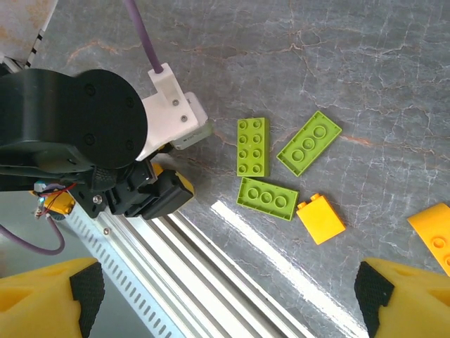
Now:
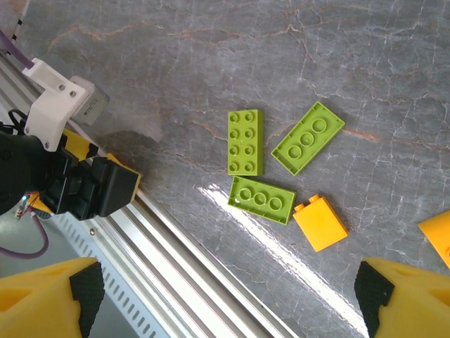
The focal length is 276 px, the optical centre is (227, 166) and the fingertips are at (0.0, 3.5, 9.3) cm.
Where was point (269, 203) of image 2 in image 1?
[275, 201]
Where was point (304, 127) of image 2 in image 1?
[306, 133]
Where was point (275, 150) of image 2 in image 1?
[280, 154]
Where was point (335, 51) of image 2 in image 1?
[333, 67]
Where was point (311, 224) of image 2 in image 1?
[313, 220]
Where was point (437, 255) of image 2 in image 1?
[424, 246]
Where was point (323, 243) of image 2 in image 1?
[323, 237]
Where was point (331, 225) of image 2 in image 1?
[331, 221]
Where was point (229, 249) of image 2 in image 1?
[237, 245]
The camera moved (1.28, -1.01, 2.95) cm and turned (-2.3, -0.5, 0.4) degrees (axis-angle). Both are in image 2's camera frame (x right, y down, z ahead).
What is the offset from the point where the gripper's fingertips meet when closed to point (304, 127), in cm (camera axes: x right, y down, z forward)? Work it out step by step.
Same point in image 1: (306, 133)
Lens distortion: small
Without the rotation = (306, 133) rotated by (2.3, 0.5, -0.4) degrees = (309, 121)
Shift in y = 121 - 127 = -6 px, too small to triangulate
Depth ≈ 25.4 cm
Right of the camera = (x - centre x) · depth / focal length = (304 - 227) · 25.4 / 276 = 7.1 cm
Down from the camera = (y - centre y) · depth / focal length = (127 - 166) · 25.4 / 276 = -3.6 cm
From the fingertips = (right, down, depth) - fingertips = (7.1, -3.6, 25.4) - (0.0, 3.5, 9.3) = (7.1, -7.1, 16.1) cm
Would the fingertips close on that exact spot? no
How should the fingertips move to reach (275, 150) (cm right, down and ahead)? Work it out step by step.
Same point in image 1: (280, 154)
Lens distortion: small
Without the rotation = (280, 154) rotated by (2.3, 0.5, -0.4) degrees = (283, 142)
Shift in x = 283 - 275 = 8 px, too small to triangulate
Depth ≈ 26.4 cm
Right of the camera = (x - centre x) · depth / focal length = (275 - 227) · 26.4 / 276 = 4.6 cm
Down from the camera = (y - centre y) · depth / focal length = (150 - 166) · 26.4 / 276 = -1.5 cm
From the fingertips = (right, down, depth) - fingertips = (4.6, -1.5, 26.4) - (0.0, 3.5, 9.3) = (4.6, -5.0, 17.1) cm
Would the fingertips close on that exact spot? no
